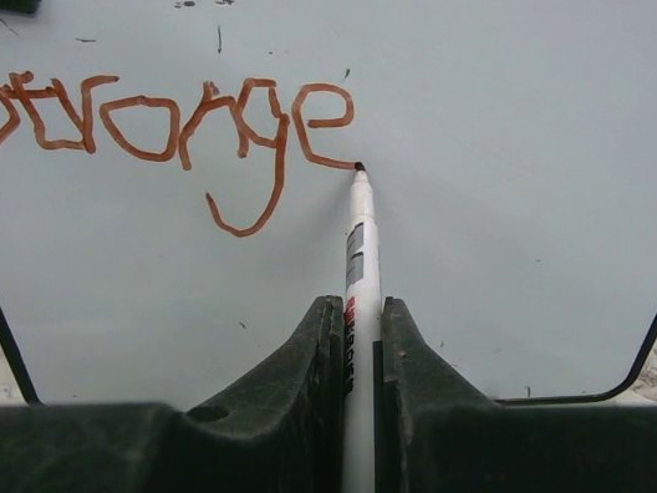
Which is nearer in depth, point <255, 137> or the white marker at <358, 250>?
The white marker at <358, 250>.

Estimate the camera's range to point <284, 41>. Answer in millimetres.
172 mm.

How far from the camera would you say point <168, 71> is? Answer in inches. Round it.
7 in.

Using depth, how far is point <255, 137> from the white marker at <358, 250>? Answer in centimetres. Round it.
6 cm.

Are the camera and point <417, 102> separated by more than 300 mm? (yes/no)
No.

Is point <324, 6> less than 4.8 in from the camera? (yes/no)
No.

